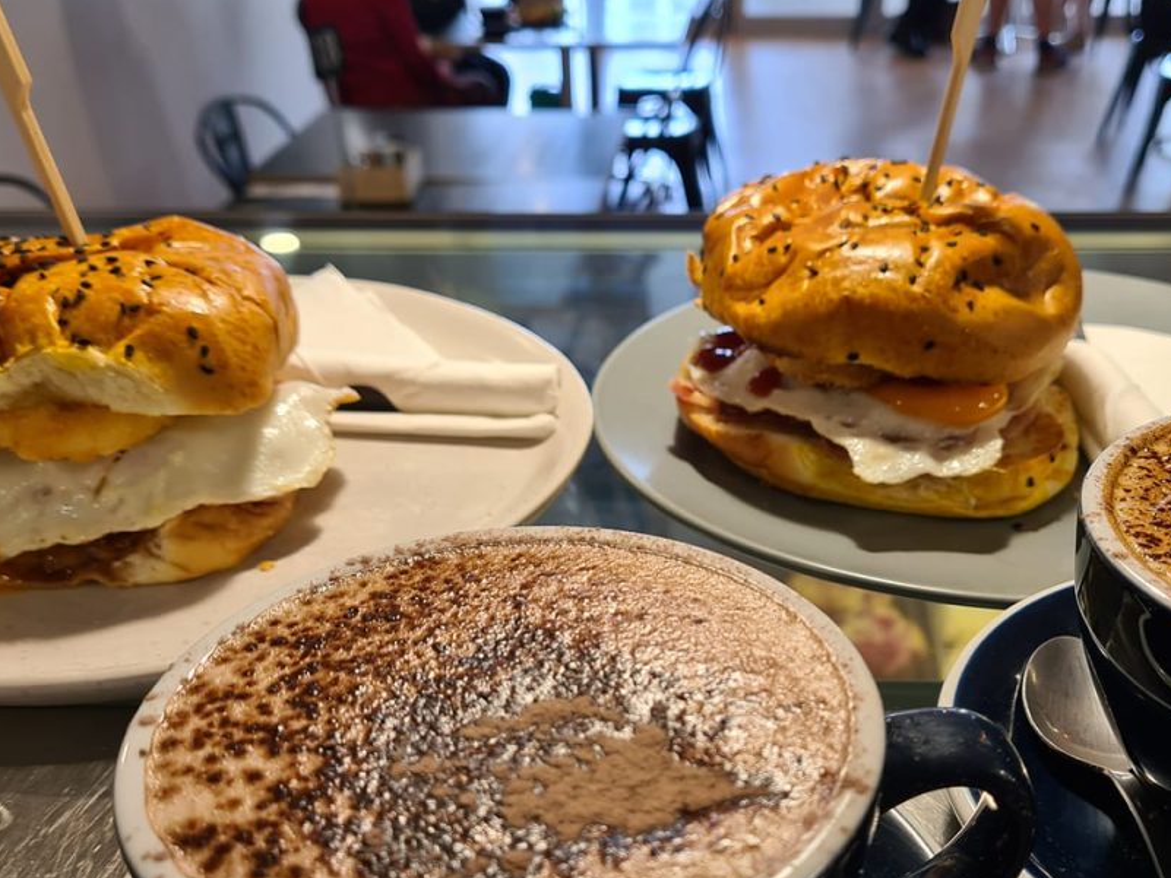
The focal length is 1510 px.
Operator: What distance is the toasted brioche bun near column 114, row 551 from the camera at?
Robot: 0.361 meters
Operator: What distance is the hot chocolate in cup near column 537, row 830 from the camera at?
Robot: 0.208 meters
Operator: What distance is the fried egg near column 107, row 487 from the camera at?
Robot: 0.368 meters
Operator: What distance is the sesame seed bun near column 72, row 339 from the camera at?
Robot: 0.361 meters
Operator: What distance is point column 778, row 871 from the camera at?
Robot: 0.202 meters
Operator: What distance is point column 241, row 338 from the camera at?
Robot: 0.380 meters
